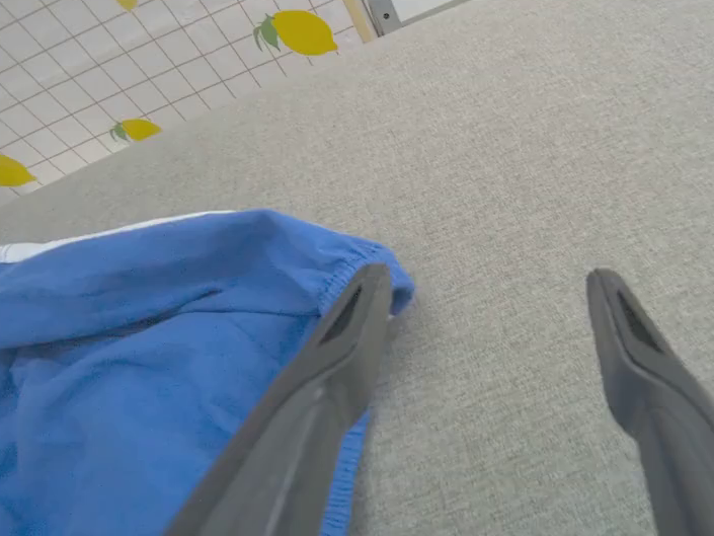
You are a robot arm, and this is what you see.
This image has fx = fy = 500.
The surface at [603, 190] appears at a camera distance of 204 mm.
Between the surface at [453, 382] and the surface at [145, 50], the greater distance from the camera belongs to the surface at [145, 50].
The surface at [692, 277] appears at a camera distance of 166 mm.
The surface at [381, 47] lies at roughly 381 mm from the camera.
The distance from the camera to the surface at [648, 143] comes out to 210 mm.
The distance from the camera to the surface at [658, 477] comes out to 67 mm.
